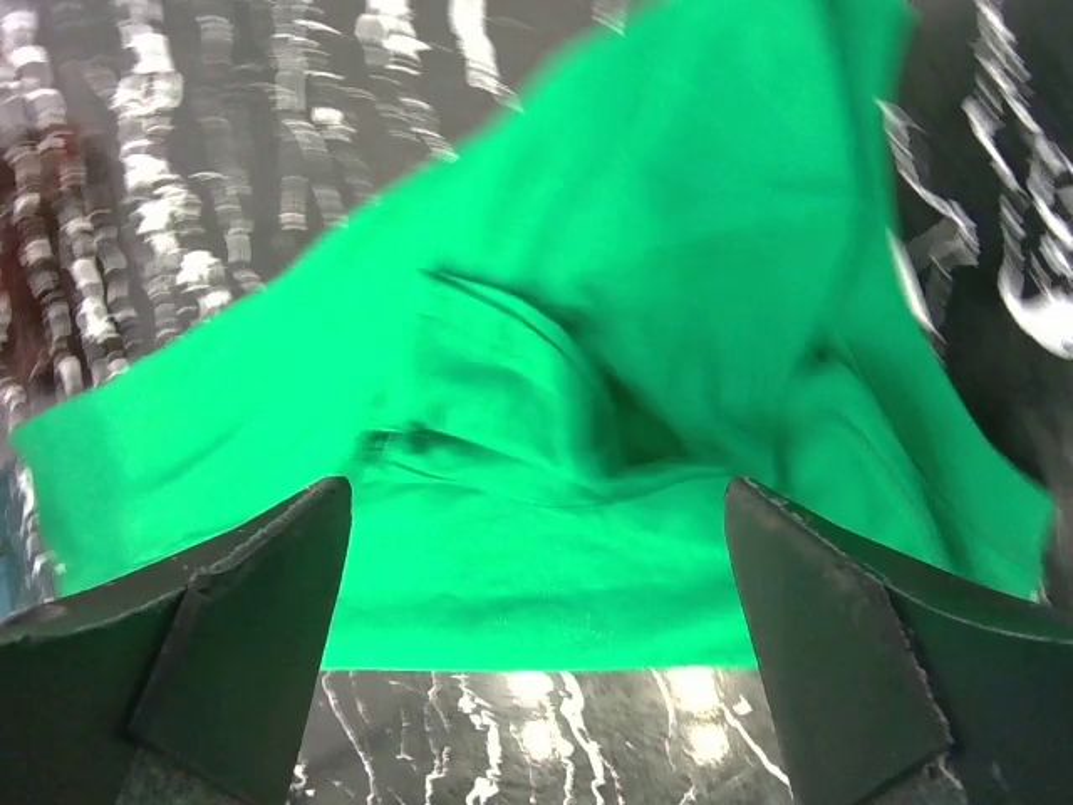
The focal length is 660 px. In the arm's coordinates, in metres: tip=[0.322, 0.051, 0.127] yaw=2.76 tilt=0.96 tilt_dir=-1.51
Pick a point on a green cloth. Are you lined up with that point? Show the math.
Green cloth: pixel (616, 311)
Spot straight below the gripper: (693, 452)
Error right in the image ≈ -0.028 m
Error up in the image ≈ 0.053 m
Image right, in the arm's axes = (cos(yaw), sin(yaw)) = (cos(2.76), sin(2.76)) = (-0.928, 0.372)
Image up, in the arm's axes = (-sin(yaw), cos(yaw)) = (-0.372, -0.928)
Move = error right × image right + error up × image up = -0.028 × (-0.928, 0.372) + 0.053 × (-0.372, -0.928) = (0.006, -0.060) m
Target = tip + move = (0.322, 0.051) + (0.006, -0.060) = (0.328, -0.009) m
Length of the move = √(0.006² + (-0.060)²) = 0.060 m
Lined up (within 0.02 m)? 0.060 ≥ 0.02, so no
